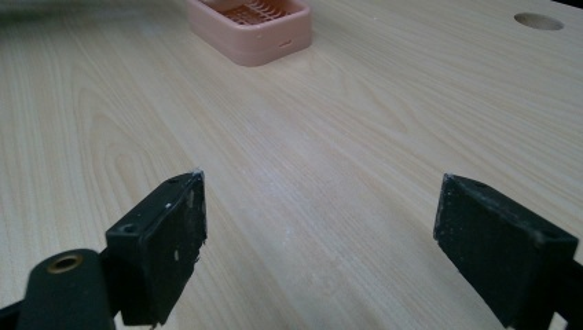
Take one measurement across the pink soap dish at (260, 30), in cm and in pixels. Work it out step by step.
Physical size ~ 11.3 cm
Opposite edges: (195, 33), (310, 33)
Size in pixels = 310 - 195 = 115 px
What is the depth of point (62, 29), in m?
0.31
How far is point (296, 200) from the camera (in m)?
0.17
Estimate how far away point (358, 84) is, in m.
0.25
